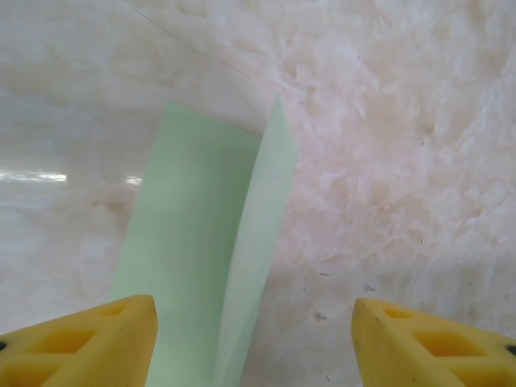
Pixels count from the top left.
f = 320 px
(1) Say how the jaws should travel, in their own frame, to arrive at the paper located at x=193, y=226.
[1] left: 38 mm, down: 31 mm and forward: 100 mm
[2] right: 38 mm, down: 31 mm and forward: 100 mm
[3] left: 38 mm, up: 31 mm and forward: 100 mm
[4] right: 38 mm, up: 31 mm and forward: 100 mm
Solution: 1
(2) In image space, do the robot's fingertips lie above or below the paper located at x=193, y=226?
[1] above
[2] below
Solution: 2
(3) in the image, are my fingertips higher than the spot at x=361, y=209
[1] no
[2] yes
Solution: 1
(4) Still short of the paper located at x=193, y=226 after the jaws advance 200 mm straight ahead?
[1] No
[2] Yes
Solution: 1
